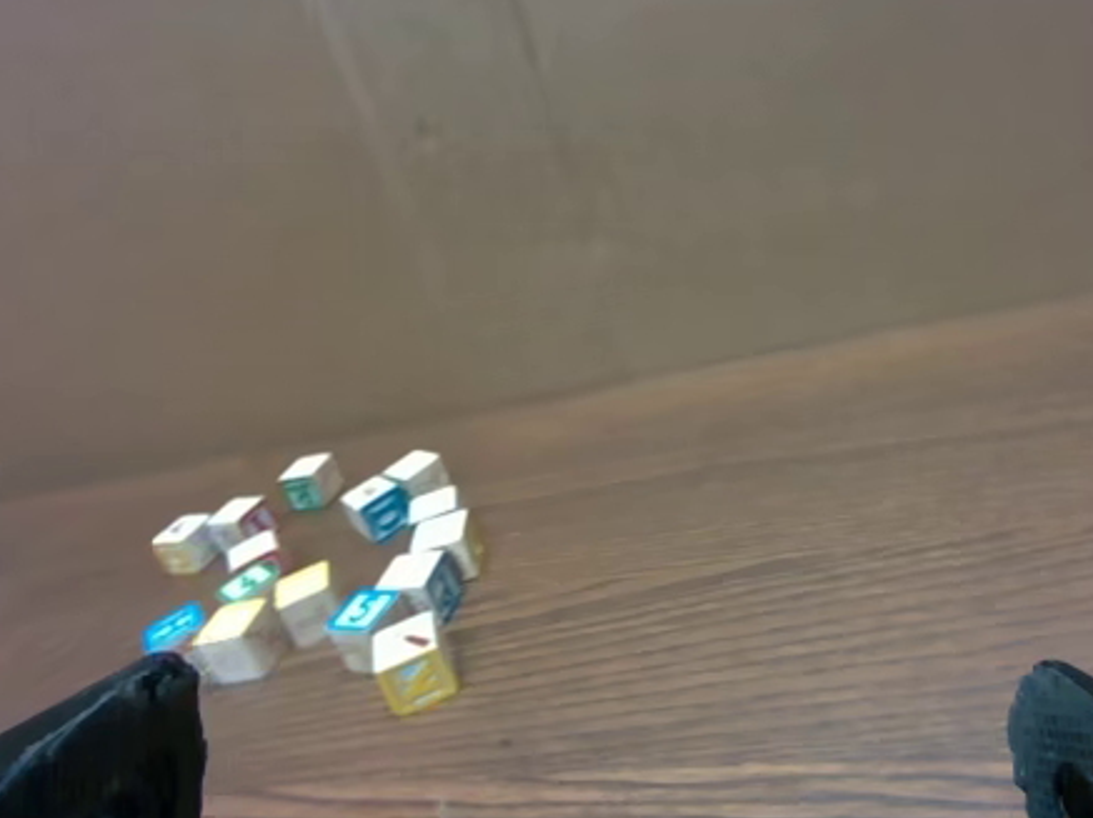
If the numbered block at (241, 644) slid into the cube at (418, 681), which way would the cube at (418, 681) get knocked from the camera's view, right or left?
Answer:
right
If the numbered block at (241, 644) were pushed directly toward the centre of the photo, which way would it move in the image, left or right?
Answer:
right
